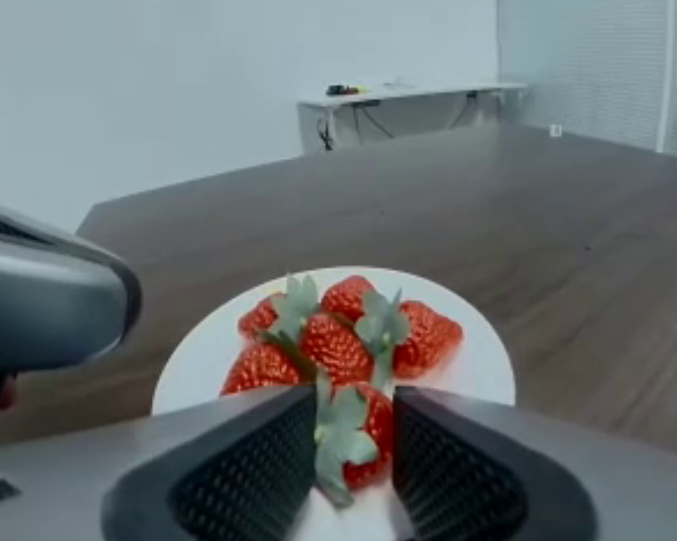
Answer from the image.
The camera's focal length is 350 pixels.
> What's the distance from my viewpoint to the plate located at (x=195, y=368)?
I'd say 16 centimeters.
> What's the distance from my viewpoint to the strawberry located at (x=361, y=438)?
I'd say 11 centimeters.
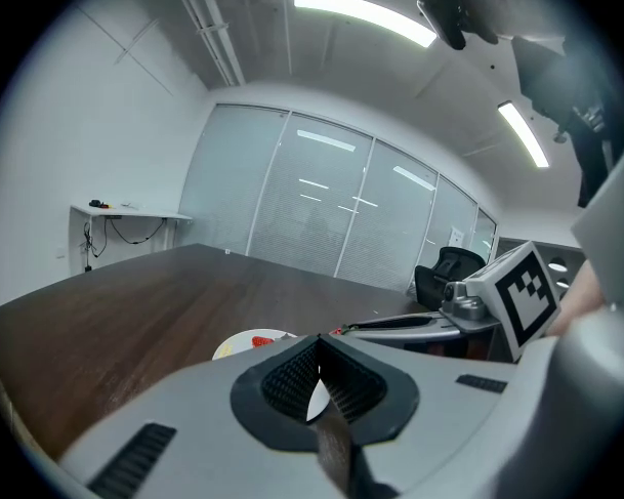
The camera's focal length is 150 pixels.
> What's the distance from my viewpoint to the plate located at (x=241, y=342)?
I'd say 19 centimeters.
> What's the distance from my viewpoint to the spot at pixel (x=321, y=252)?
I'd say 175 centimeters.
